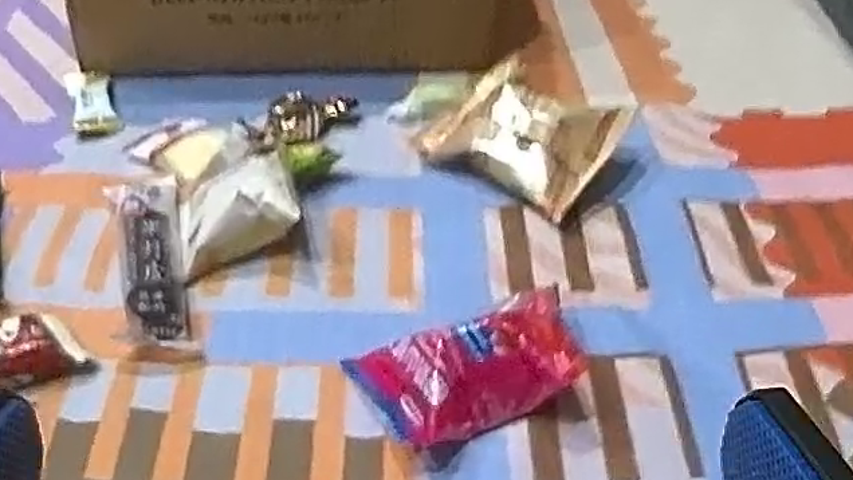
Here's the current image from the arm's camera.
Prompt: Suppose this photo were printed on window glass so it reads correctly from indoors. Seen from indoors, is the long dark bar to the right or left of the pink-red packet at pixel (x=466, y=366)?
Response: left

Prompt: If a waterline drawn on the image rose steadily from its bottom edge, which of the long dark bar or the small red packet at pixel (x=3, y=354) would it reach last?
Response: the long dark bar

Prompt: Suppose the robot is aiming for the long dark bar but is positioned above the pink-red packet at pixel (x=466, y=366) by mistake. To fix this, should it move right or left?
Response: left

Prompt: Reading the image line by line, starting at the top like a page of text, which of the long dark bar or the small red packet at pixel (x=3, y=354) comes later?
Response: the small red packet

